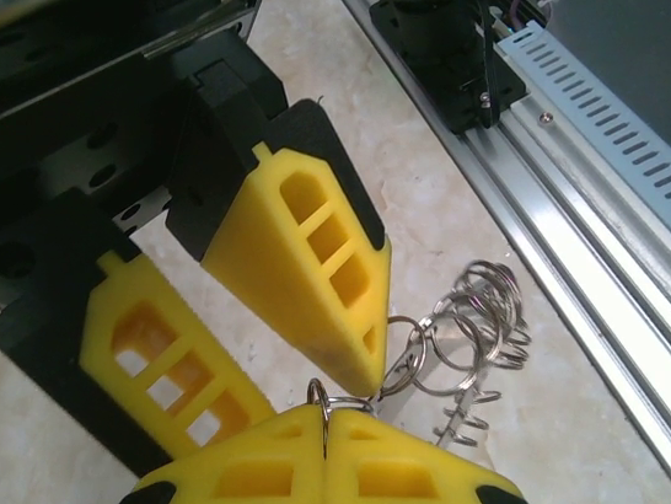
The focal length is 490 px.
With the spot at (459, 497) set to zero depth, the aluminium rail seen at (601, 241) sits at twenty-eight centimetres.
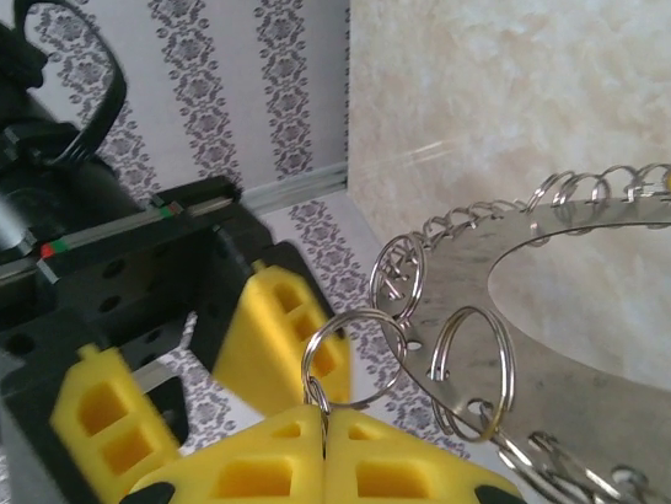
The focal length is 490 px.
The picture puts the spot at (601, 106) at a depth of thirty-one centimetres.
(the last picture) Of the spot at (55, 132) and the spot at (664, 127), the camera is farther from the spot at (664, 127).
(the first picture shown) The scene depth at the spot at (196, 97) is ten centimetres.
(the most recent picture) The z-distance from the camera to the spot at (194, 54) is sixty-six centimetres.
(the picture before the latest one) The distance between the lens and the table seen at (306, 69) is fifty-one centimetres.
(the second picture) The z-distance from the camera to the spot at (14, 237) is fourteen centimetres.
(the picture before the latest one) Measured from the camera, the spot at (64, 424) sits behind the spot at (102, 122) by thirty-two centimetres.
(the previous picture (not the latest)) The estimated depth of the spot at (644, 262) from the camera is thirty-two centimetres.
